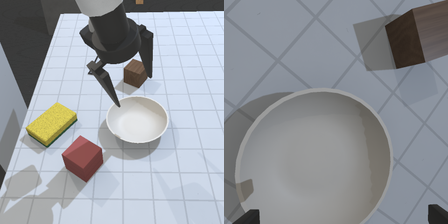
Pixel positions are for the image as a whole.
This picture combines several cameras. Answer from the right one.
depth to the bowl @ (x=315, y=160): 197 millimeters
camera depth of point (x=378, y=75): 214 millimeters
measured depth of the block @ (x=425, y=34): 176 millimeters
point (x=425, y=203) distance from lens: 240 millimeters
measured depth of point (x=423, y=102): 231 millimeters
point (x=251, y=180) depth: 168 millimeters
